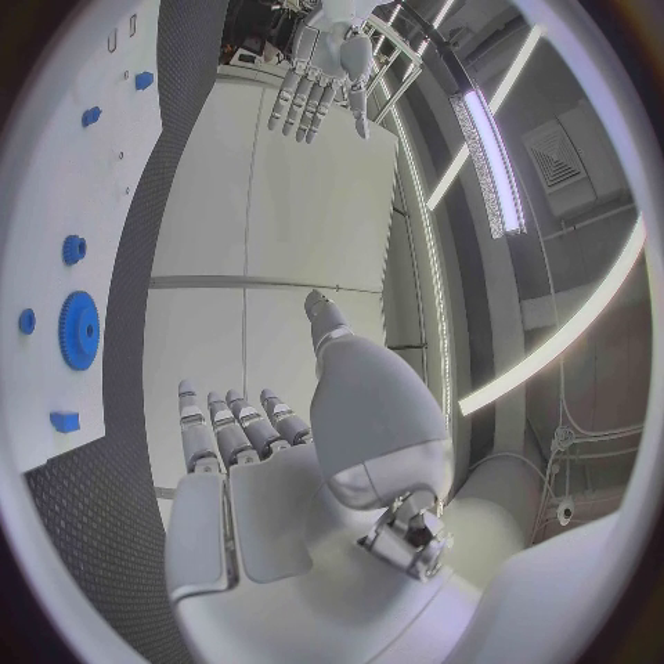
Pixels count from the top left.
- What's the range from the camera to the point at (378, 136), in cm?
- It's roughly 104.7 centimetres from the lens.
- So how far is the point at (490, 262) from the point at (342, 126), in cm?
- Close to 179.8 centimetres.
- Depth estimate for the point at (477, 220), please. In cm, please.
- I'd estimate 156.7 centimetres.
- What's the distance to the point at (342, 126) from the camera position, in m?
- Around 0.929 metres.
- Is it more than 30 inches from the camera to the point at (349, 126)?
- yep
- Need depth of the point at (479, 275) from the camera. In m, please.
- It's roughly 1.589 metres from the lens.
